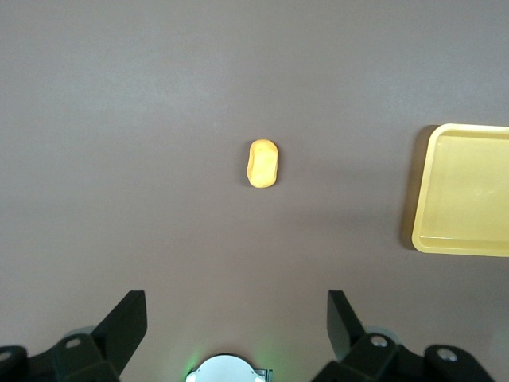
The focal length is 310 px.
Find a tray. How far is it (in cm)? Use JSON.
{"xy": [462, 215], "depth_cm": 61.7}
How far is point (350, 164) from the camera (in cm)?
59.5
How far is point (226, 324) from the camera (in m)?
0.670
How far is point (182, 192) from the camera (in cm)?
60.9
